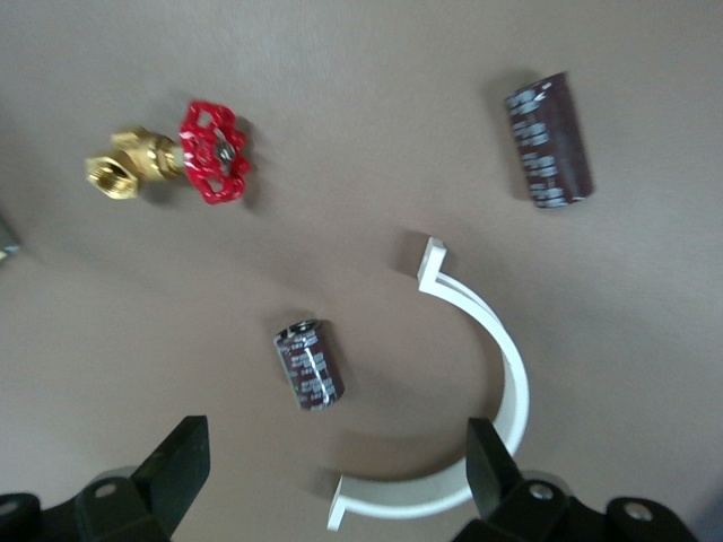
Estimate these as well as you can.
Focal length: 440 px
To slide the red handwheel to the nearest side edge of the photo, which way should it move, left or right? Left.
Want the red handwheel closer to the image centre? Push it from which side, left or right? Left.
